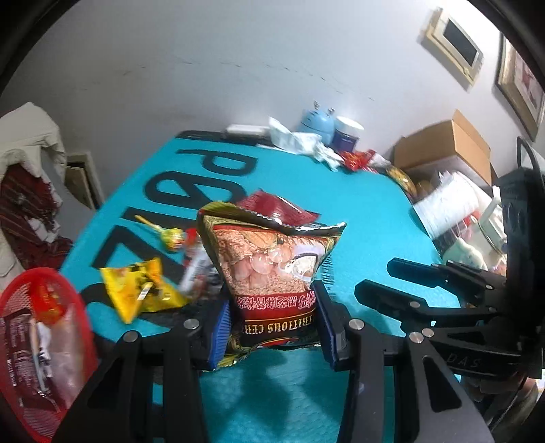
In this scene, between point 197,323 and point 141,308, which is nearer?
point 197,323

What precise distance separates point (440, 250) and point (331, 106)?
1.394ft

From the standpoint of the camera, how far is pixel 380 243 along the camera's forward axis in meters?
0.299

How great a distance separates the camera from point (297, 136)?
0.436 m

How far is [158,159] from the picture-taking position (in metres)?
0.353

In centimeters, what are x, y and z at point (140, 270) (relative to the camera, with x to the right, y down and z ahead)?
(-12.1, 3.6, 16.4)

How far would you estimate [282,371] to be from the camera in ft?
0.520

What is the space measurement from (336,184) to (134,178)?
38.0cm

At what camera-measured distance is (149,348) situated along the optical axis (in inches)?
2.42

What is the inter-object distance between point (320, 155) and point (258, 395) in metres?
0.433

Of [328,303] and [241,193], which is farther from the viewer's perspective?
[241,193]

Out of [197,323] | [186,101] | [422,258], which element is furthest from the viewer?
[186,101]

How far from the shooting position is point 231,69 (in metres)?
0.396

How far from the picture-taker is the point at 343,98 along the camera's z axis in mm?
438

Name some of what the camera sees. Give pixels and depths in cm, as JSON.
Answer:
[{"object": "teal worktop", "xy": [358, 218], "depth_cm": 33.3}, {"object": "gold-and-red foil cereal bag", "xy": [273, 269], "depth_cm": 9.1}]

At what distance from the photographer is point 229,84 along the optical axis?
1.392 feet

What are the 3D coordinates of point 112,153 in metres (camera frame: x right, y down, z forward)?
(-0.562, -0.273, 0.544)

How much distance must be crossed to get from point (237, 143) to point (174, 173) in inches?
7.16
